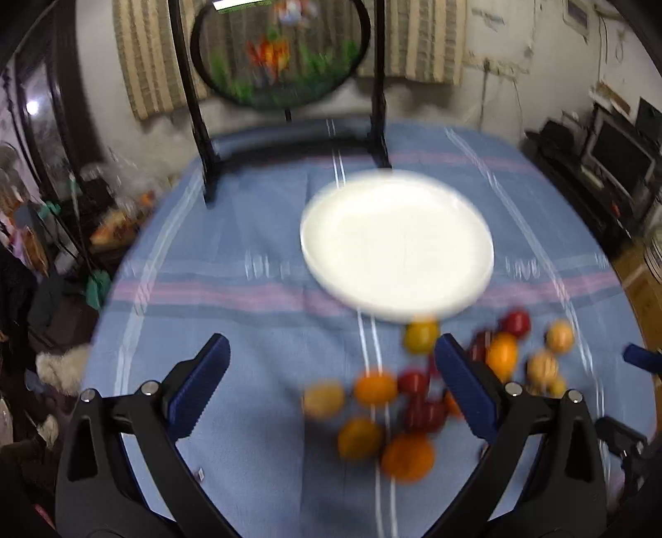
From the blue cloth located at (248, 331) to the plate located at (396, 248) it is 21.3 cm.
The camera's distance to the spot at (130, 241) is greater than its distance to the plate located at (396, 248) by 46.2 cm.
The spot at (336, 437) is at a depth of 19.2 cm.
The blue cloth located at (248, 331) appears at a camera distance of 26.5 cm.
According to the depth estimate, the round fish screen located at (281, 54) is 30.9 cm from the camera.
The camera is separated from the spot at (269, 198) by 41.4 cm.
